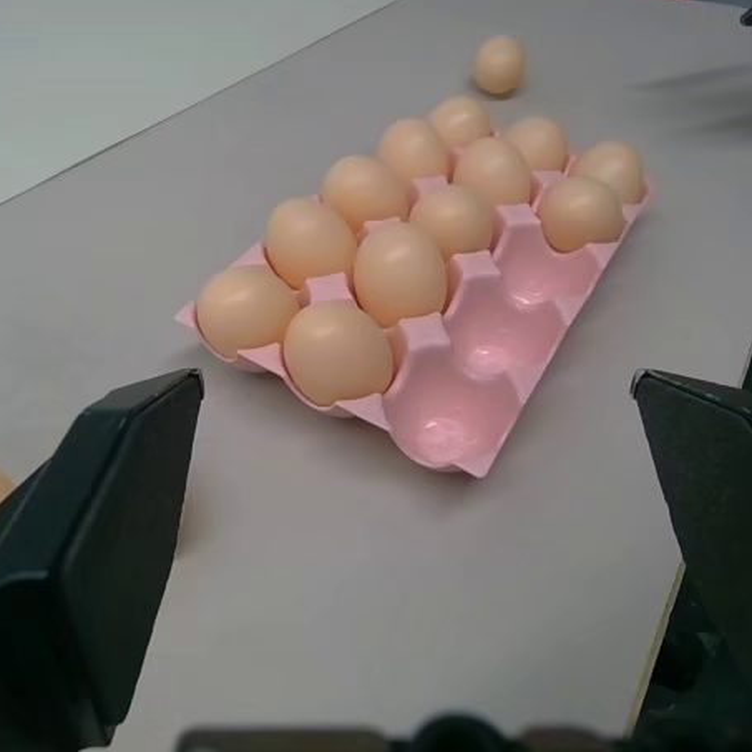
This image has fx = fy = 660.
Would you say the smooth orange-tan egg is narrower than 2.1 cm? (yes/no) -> no
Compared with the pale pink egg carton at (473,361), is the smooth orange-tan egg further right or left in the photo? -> left
